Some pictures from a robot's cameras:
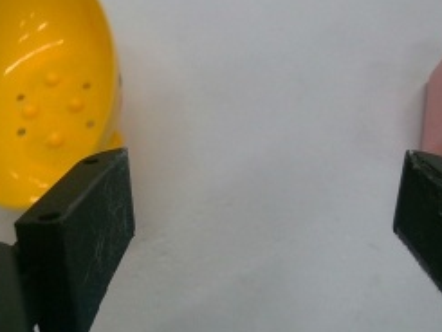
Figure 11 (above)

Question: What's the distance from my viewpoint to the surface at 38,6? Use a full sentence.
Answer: The range from the camera to the surface at 38,6 is 20.3 cm.

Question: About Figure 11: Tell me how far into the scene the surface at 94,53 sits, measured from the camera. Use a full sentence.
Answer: The depth of the surface at 94,53 is 20.7 cm.

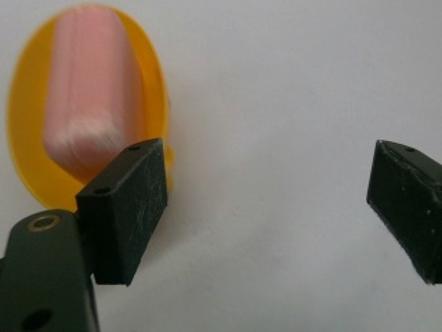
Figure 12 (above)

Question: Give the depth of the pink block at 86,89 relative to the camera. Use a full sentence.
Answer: The depth of the pink block at 86,89 is 11.9 cm.

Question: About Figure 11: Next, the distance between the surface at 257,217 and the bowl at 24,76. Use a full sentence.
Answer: A string stretched from the surface at 257,217 to the bowl at 24,76 would measure 13.7 cm.

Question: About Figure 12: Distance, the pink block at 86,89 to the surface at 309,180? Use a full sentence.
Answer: From the pink block at 86,89 to the surface at 309,180 it is 13.6 cm.

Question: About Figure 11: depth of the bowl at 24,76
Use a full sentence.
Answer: The distance from the camera to the bowl at 24,76 comes out to 20.2 cm.

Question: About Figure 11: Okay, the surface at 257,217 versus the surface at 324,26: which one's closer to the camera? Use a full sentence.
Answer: Looking at the surface at 257,217 and the surface at 324,26, the camera sits closer to the surface at 257,217.

